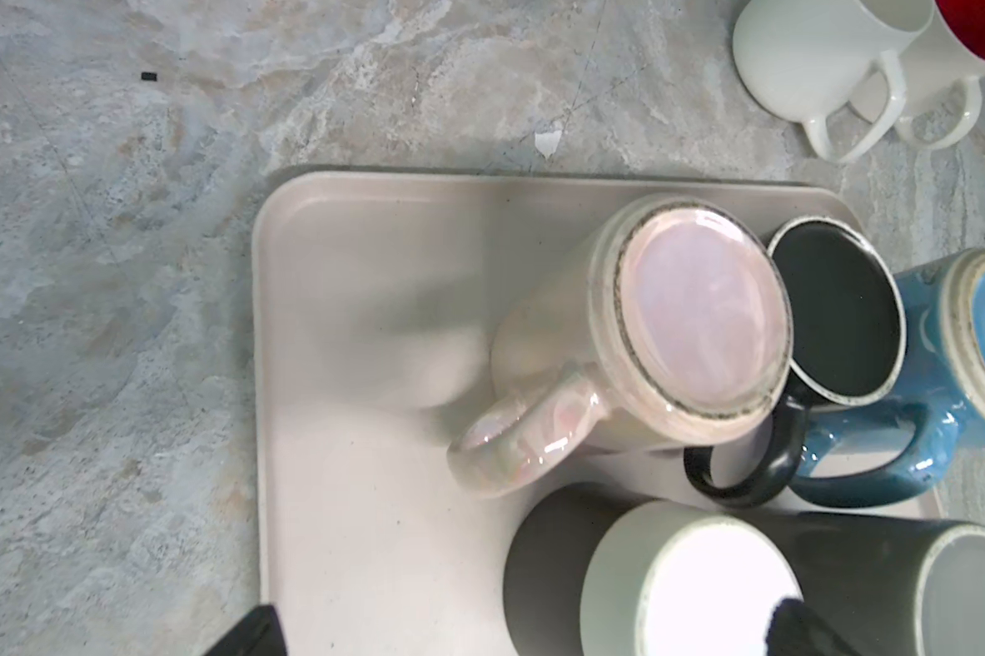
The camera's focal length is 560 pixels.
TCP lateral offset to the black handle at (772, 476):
Right: 0.105 metres.
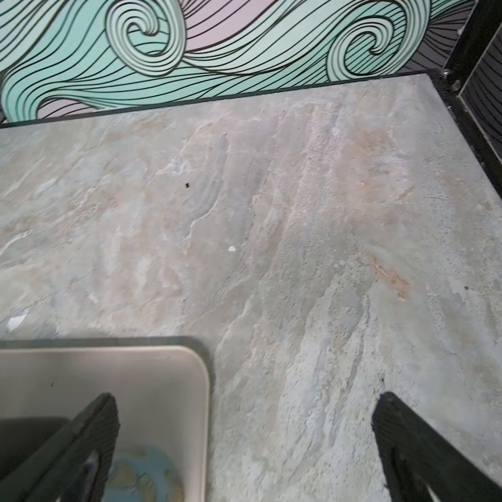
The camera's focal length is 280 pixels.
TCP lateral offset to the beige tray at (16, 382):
Left: 0.222 metres.
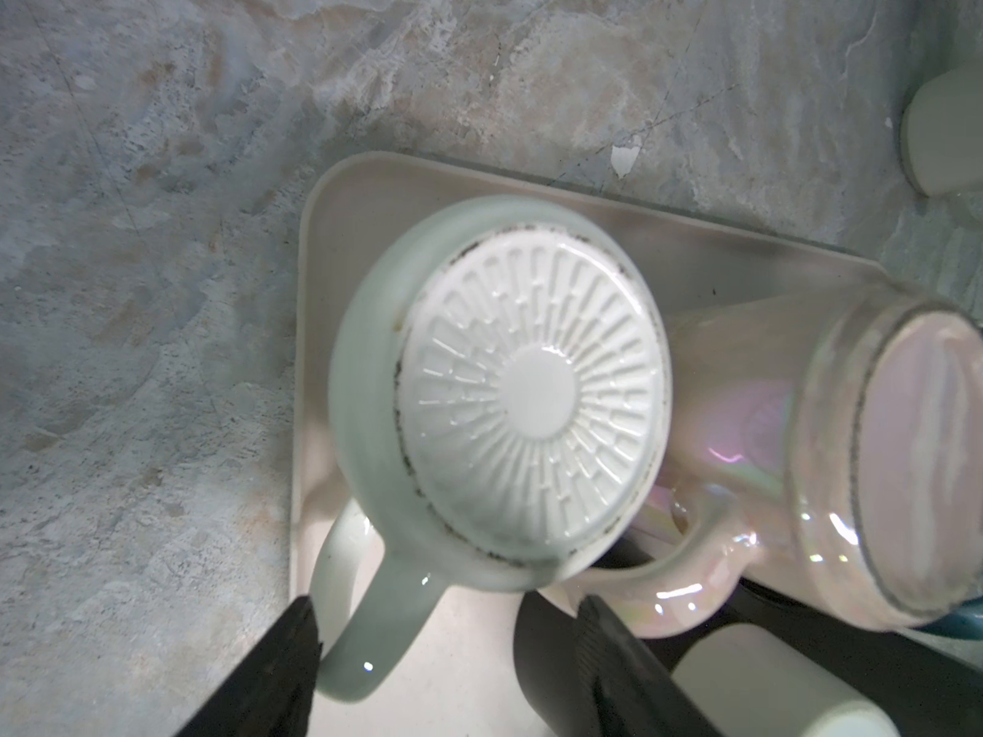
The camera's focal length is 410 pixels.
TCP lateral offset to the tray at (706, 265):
Right: 0.151 metres.
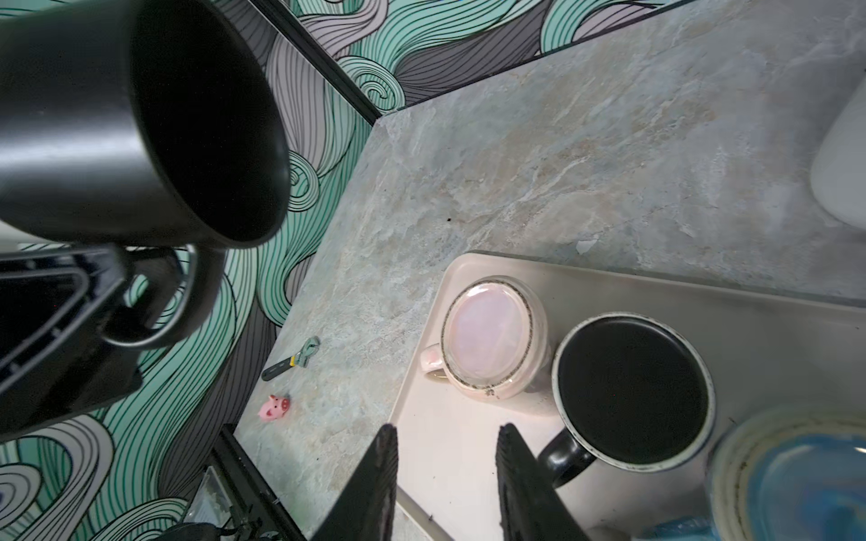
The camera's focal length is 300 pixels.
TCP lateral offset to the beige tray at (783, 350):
Right: 0.235 metres.
